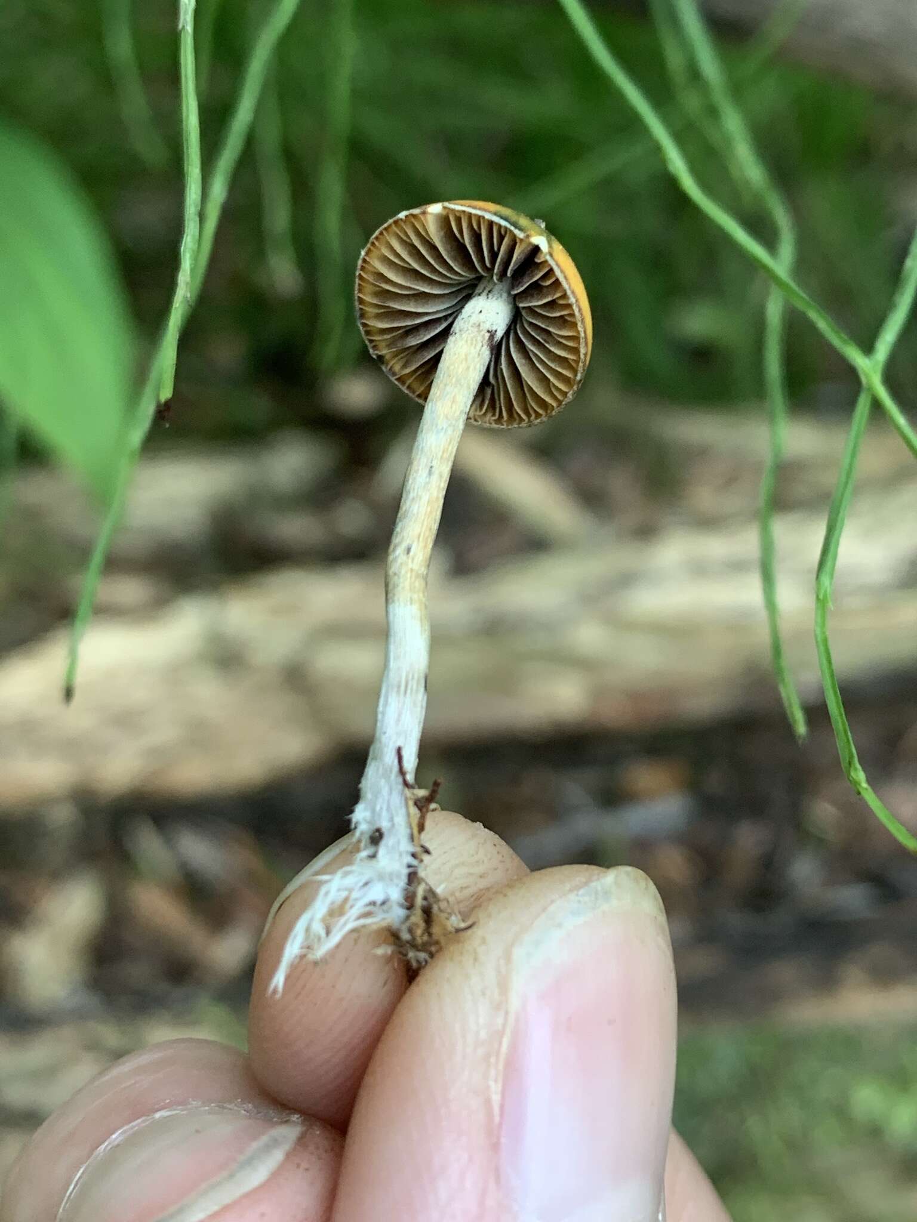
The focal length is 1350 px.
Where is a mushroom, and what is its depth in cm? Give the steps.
Location: (465, 366)
Endpoints: (282, 983), (489, 207)
Span in pixels = sqrt((489 - 282)^2 + (983 - 207)^2) = 803 px
Real span: about 5.4 cm
Distance from the camera = focal length * real span / span in pixels = 1350 * 5.4 / 803 = 9.1 cm
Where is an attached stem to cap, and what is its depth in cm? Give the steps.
Location: (405, 651)
Endpoints: (277, 988), (488, 280)
Span in pixels = sqrt((488 - 277)^2 + (988 - 280)^2) = 739 px
Real span: about 4.8 cm
Distance from the camera = focal length * real span / span in pixels = 1350 * 4.8 / 739 = 8.8 cm
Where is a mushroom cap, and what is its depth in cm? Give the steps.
Location: (443, 285)
Endpoints: (369, 241), (584, 370)
Span in pixels = sqrt((584 - 369)^2 + (370 - 241)^2) = 251 px
Real span: about 1.8 cm
Distance from the camera = focal length * real span / span in pixels = 1350 * 1.8 / 251 = 9.7 cm
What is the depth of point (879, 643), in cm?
14.6
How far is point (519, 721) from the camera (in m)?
0.147
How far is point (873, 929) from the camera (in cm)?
14.7
